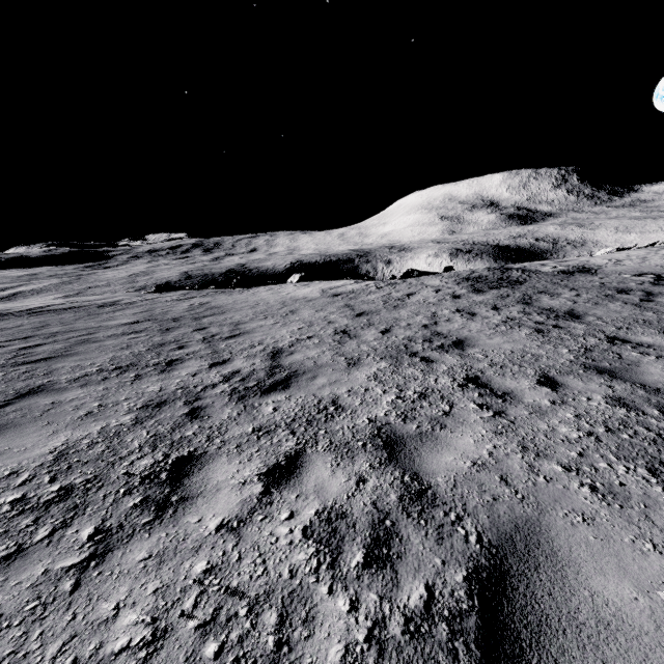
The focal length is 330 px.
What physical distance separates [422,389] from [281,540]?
3.12 meters

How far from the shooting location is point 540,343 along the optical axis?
273 inches

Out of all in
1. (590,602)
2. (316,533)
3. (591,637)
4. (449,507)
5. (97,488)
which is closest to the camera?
(591,637)

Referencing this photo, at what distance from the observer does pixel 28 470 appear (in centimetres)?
333

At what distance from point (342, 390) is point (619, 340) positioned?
596cm

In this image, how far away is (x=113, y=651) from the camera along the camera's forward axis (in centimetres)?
172

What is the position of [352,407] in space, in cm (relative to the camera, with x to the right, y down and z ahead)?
(27, 101, 447)

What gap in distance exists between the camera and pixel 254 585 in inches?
80.4

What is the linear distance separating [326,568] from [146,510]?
1602 millimetres

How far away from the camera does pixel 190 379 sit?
19.3 ft

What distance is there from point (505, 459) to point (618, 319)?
752cm

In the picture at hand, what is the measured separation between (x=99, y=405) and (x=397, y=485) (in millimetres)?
4448

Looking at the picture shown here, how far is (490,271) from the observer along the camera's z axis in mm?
18766

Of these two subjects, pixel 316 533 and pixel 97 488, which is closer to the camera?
pixel 316 533

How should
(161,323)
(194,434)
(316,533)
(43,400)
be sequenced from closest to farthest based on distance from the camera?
(316,533), (194,434), (43,400), (161,323)

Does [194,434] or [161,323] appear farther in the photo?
[161,323]

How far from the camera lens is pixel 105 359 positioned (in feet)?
23.7

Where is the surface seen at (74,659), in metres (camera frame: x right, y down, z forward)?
(-1.32, 1.67, 1.70)

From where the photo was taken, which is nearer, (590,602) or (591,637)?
(591,637)

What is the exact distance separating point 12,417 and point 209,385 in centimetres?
251

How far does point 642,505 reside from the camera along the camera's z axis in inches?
99.7

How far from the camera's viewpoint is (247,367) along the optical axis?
643 centimetres

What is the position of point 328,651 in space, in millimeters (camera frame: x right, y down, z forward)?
(-18, 1615, 1681)
